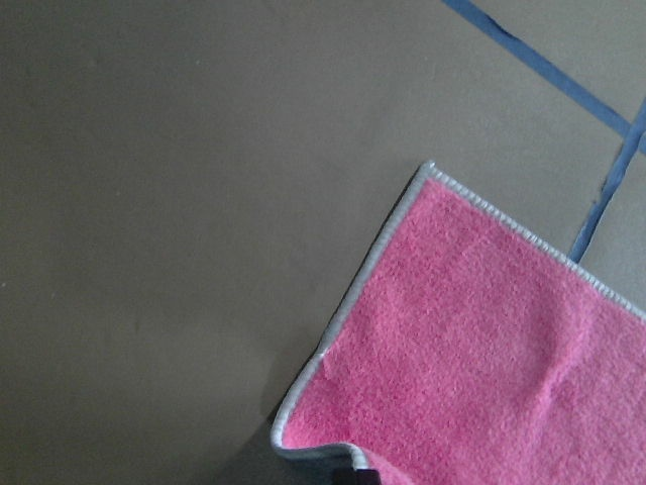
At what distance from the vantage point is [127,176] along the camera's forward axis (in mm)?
219

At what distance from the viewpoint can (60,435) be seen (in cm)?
20.7

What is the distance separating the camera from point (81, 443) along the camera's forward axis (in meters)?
0.209

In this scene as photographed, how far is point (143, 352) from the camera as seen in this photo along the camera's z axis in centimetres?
21.6

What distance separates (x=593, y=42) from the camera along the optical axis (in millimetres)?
271

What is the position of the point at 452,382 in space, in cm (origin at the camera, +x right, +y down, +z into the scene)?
(6.6, 7.0, 24.1)

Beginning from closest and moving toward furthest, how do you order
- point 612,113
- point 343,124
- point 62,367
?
point 62,367 < point 343,124 < point 612,113

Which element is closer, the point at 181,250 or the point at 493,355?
the point at 181,250

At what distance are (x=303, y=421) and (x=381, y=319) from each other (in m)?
0.061

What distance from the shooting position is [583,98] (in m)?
0.268

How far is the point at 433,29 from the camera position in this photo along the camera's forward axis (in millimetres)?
252

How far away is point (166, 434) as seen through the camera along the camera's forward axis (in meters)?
0.216

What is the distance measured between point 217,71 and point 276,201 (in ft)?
0.228

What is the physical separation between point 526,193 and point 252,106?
154 mm

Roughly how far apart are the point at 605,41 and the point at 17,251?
0.331 metres

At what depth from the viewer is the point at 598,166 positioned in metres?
0.268

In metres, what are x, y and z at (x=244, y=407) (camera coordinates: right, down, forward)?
(-0.037, 0.077, 0.223)

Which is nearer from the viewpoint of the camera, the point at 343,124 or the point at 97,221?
the point at 97,221

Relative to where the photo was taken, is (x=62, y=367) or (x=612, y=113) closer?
(x=62, y=367)

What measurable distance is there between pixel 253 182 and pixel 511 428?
18.4cm

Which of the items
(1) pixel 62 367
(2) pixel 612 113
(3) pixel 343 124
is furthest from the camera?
(2) pixel 612 113

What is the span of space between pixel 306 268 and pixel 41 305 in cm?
12.0

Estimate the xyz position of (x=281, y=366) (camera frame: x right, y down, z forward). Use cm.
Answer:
(-2.0, 5.8, 22.7)
